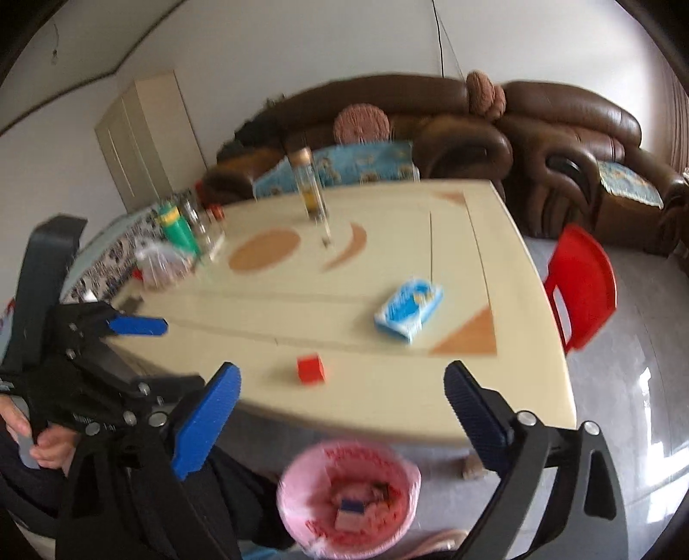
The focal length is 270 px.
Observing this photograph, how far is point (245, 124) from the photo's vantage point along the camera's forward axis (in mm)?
1644

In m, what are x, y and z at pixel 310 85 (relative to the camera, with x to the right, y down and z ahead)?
(-0.243, -1.613, 1.602)

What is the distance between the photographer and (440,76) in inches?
49.93

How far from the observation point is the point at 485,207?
0.601m

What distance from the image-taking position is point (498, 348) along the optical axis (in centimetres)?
31.8

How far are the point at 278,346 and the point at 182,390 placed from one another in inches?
10.93

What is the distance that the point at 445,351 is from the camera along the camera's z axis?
33.8 cm

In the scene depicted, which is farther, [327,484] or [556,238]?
[556,238]

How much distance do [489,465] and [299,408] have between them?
0.973 feet

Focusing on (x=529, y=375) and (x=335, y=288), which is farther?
(x=335, y=288)

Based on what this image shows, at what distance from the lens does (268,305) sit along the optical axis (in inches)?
19.40

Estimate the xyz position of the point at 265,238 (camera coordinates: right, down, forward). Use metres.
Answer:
(-0.216, -0.148, 0.716)

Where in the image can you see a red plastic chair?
(581,287)

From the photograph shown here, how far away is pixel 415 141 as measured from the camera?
3.783 feet

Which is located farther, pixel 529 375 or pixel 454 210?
pixel 454 210

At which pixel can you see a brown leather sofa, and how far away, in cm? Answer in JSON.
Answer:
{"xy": [474, 125], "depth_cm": 90.7}

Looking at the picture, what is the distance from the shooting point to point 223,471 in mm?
359

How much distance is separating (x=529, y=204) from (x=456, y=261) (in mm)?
1011

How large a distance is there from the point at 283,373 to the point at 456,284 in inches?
12.44
